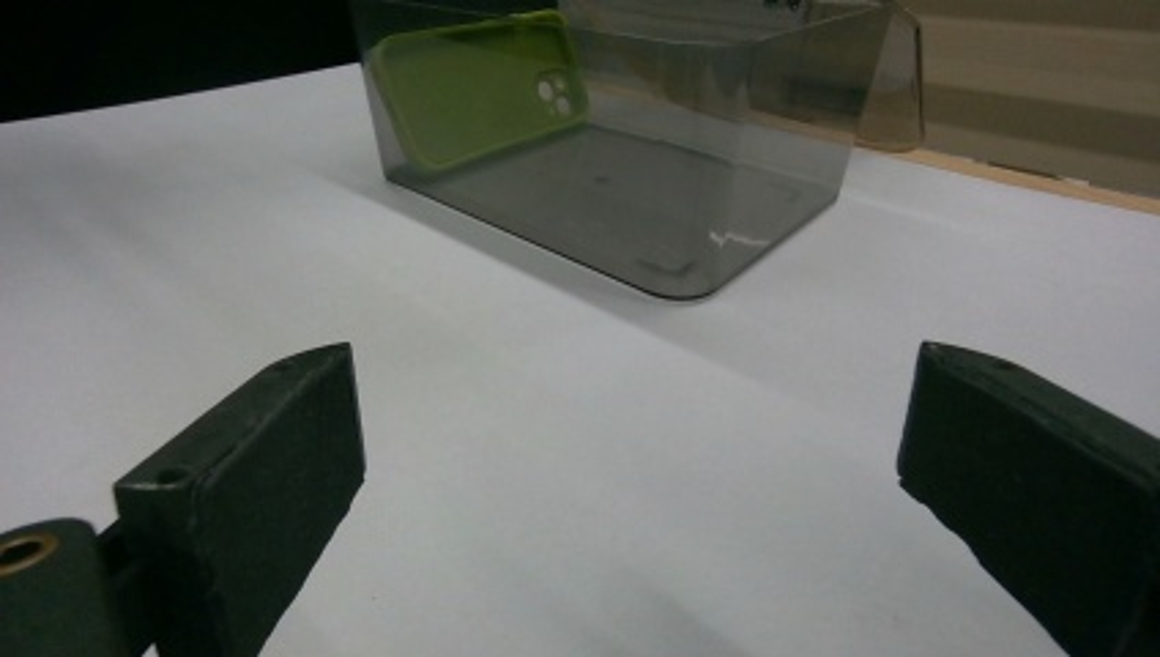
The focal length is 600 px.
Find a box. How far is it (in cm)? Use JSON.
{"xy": [630, 127], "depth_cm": 21.4}
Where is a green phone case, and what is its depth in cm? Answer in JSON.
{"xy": [480, 86], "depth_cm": 25.8}
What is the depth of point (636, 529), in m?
0.157
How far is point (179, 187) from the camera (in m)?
0.346
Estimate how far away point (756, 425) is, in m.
0.188
